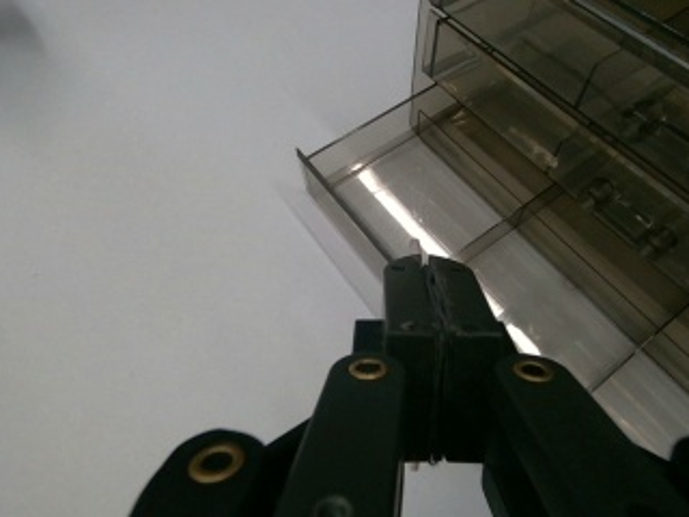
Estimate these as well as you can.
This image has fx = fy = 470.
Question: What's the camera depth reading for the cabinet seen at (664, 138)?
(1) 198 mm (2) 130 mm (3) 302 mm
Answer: 2

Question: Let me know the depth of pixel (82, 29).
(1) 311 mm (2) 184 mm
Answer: 1

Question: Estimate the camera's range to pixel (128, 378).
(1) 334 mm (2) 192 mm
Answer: 2

